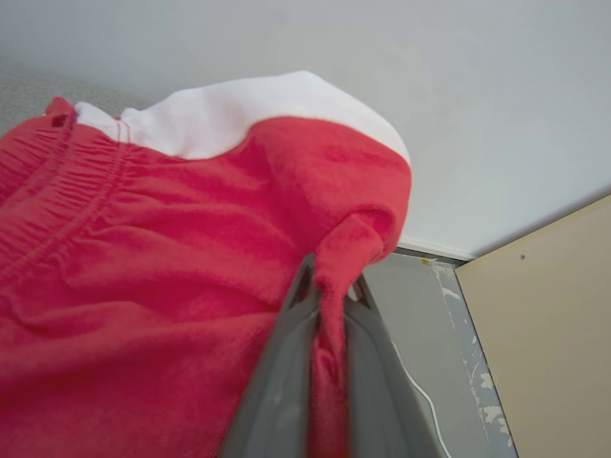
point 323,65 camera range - 376 millimetres
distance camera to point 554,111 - 449 millimetres
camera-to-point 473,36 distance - 360 millimetres
